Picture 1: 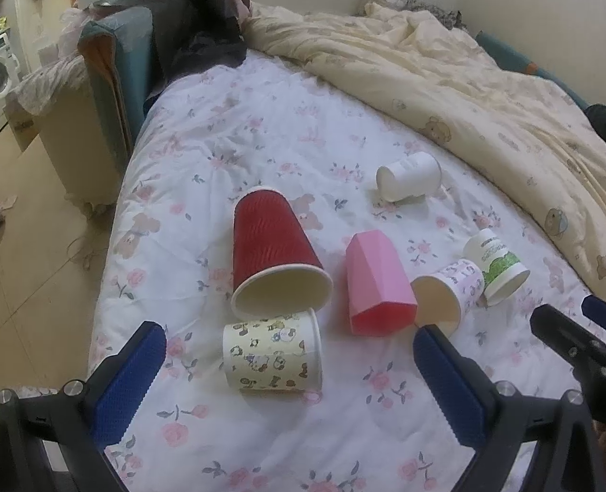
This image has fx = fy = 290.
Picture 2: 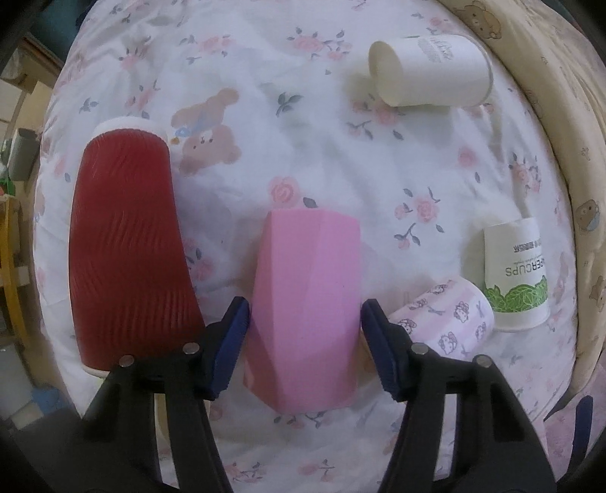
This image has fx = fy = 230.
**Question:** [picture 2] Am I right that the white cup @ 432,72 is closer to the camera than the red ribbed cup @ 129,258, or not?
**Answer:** No

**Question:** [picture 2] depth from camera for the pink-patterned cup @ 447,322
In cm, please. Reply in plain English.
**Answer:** Somewhere near 10.0 centimetres.

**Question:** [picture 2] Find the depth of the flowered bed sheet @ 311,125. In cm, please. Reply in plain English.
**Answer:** Close to 14.3 centimetres.

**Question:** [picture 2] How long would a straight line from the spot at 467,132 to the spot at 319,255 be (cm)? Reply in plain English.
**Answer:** About 18.4 centimetres, straight-line.

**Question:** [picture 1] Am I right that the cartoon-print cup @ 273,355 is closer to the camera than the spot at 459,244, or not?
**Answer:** Yes

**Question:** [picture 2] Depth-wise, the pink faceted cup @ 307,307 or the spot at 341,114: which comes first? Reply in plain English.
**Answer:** Looks like the pink faceted cup @ 307,307.

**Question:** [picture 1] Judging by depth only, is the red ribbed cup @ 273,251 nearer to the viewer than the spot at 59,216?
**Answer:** Yes

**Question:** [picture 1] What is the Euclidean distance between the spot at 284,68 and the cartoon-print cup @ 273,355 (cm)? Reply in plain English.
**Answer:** Somewhere around 71.5 centimetres.

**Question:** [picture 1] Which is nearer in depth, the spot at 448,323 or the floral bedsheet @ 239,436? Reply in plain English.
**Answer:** The floral bedsheet @ 239,436 is the nearer one.

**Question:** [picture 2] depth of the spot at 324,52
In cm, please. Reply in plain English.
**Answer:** Depth: 14.0 centimetres.

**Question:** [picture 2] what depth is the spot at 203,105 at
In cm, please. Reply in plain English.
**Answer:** Roughly 13.4 centimetres.

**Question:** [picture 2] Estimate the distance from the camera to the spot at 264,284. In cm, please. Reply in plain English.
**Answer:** The depth is 10.4 centimetres.

